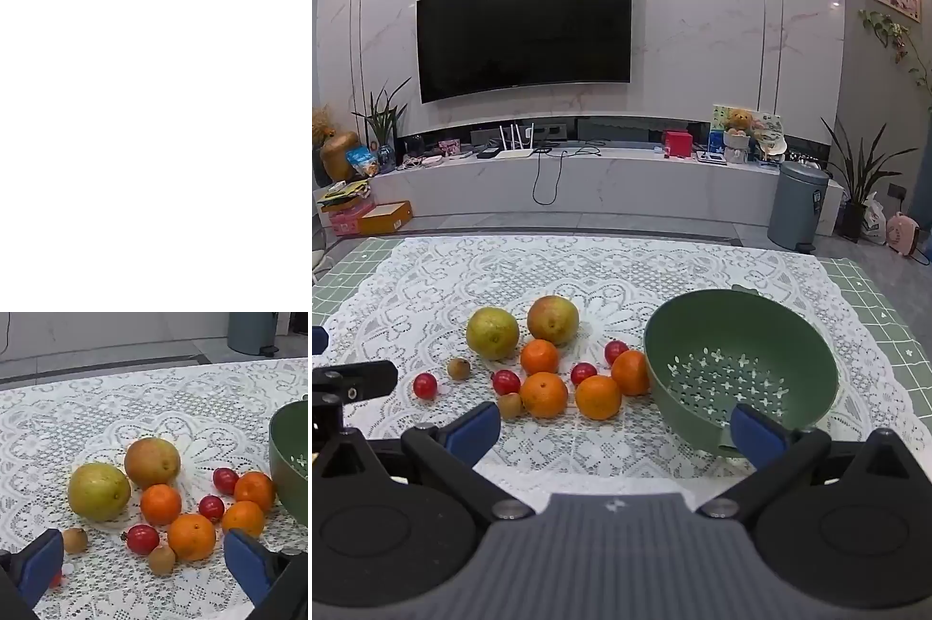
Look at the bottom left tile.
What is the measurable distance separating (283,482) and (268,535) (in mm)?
64

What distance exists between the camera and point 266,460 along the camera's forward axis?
0.49 metres

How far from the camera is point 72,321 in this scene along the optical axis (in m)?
1.68

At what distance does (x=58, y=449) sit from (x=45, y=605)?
9.50 inches

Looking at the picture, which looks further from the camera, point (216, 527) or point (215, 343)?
point (215, 343)

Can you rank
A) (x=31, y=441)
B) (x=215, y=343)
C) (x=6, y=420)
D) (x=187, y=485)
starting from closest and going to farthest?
1. (x=187, y=485)
2. (x=31, y=441)
3. (x=6, y=420)
4. (x=215, y=343)

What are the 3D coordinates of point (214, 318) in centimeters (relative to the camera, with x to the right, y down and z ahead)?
(32.7, -78.3, 185.6)

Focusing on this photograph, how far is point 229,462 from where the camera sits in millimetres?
486

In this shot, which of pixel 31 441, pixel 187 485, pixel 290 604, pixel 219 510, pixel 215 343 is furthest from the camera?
pixel 215 343

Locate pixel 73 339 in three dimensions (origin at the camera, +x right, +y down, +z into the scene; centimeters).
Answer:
(-39.8, -62.8, 174.2)

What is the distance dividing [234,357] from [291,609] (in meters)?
1.81

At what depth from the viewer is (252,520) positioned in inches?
14.28

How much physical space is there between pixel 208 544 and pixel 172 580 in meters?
0.05

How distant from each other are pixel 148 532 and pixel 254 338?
64.03 inches

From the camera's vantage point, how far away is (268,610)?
74 mm

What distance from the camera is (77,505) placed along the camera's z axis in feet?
1.23

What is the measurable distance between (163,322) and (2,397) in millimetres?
1378

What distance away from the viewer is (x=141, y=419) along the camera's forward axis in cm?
56.5

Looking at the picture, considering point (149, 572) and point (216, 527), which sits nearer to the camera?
point (149, 572)

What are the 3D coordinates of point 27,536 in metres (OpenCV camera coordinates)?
(-0.138, 0.078, 0.388)

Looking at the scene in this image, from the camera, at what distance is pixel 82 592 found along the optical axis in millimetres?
338

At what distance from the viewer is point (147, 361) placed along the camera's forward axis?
1703 millimetres

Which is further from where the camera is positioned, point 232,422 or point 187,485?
point 232,422
